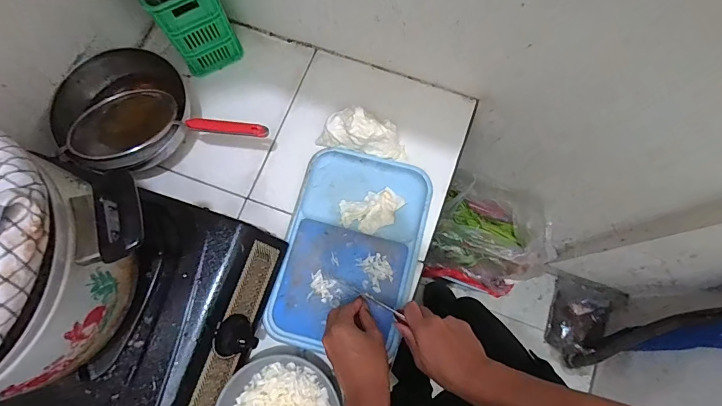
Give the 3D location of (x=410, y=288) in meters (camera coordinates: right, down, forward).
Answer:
(0.074, 0.127, 0.591)

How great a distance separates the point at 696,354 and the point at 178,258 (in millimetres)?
1156

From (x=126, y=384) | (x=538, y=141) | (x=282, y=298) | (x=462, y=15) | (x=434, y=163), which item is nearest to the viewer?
(x=126, y=384)

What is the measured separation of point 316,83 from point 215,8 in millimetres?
189

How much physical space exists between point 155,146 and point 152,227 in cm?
13.7

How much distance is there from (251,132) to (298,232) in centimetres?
16.2

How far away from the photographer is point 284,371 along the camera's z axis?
1.764 feet

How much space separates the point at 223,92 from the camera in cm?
69.7

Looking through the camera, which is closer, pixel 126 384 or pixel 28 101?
pixel 126 384

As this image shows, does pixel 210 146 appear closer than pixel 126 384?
No

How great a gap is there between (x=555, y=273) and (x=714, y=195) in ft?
2.366

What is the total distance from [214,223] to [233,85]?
303 millimetres

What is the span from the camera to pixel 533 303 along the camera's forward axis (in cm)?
136.6

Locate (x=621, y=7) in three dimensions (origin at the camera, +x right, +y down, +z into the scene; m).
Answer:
(0.287, -0.215, 0.440)

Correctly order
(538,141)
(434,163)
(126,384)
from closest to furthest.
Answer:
(126,384) < (434,163) < (538,141)

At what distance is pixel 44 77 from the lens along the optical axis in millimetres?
570

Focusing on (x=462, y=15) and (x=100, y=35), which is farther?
(x=100, y=35)

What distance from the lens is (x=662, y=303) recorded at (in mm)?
1083

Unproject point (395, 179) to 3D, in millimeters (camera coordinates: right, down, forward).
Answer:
(55, -38, 641)

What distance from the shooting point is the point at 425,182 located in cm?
62.8

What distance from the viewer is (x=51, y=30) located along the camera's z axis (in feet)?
1.873

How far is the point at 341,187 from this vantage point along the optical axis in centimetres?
64.4

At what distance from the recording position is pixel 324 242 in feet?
1.956
